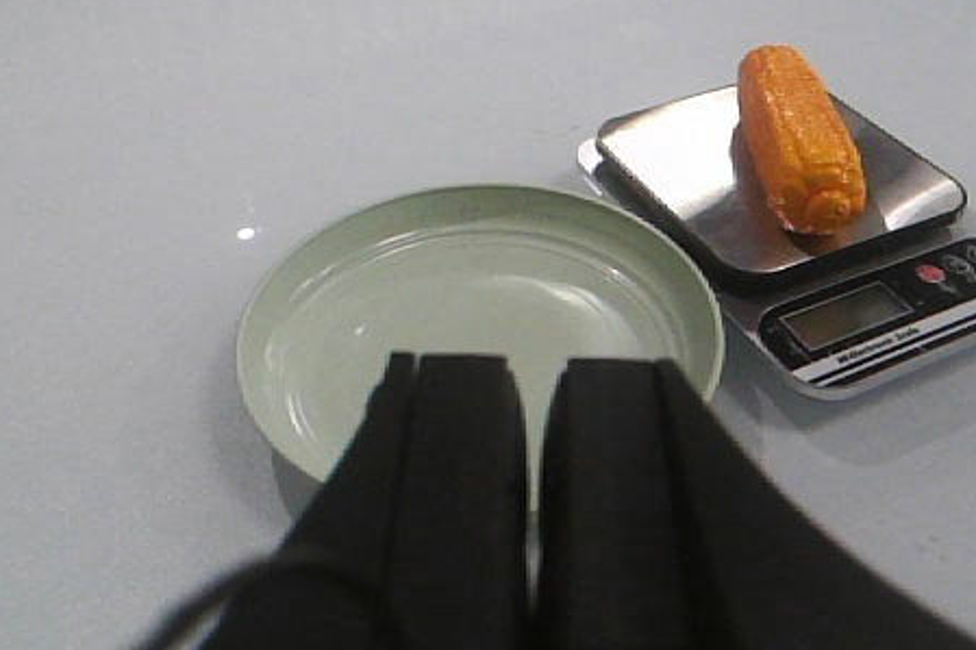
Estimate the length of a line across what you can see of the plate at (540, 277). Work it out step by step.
True size: about 19.5 cm
Edges: (238, 340), (718, 316)
Size in the image = sqrt((718 - 238)^2 + (340 - 316)^2) = 481 px
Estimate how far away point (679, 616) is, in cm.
8.0
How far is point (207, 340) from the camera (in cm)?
47.0
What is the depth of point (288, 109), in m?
0.64
